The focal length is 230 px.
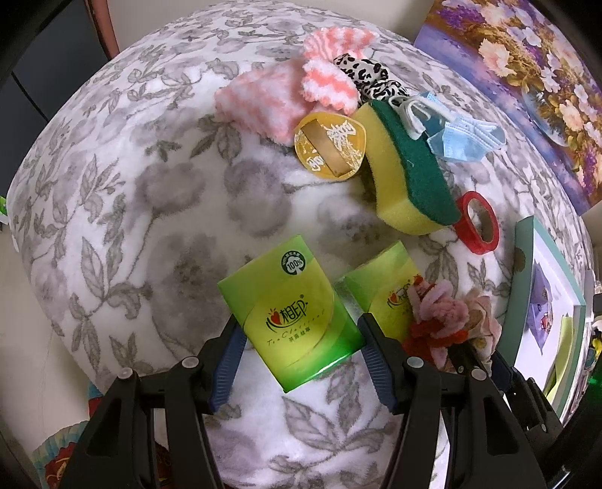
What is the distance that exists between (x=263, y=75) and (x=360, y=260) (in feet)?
0.54

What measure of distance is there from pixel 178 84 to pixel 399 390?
1.049ft

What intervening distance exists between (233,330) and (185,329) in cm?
5.7

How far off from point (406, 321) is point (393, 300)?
16 mm

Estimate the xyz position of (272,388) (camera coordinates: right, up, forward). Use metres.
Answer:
(-0.017, -0.083, 0.131)

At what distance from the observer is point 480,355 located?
116mm

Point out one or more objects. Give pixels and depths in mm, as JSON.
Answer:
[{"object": "floral blanket", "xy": [151, 196], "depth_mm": 150}, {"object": "green tissue pack", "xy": [290, 312], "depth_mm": 100}, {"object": "yellow disc", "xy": [331, 147], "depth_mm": 141}, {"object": "leopard-print scrunchie", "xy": [365, 72], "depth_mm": 128}]

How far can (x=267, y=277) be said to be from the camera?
0.10 metres

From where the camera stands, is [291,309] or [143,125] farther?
[143,125]

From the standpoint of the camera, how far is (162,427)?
0.11m

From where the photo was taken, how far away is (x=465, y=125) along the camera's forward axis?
0.12 metres

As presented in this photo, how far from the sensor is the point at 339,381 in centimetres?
13.5

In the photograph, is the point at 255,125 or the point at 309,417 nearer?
the point at 309,417

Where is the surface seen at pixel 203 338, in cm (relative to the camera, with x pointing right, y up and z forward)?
(-6.2, -5.2, 13.4)

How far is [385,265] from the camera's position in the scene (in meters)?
0.13

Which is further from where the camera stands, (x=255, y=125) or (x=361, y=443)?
(x=255, y=125)

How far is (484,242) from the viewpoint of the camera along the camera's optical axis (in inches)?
6.05

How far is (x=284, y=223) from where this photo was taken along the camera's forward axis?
6.10 inches
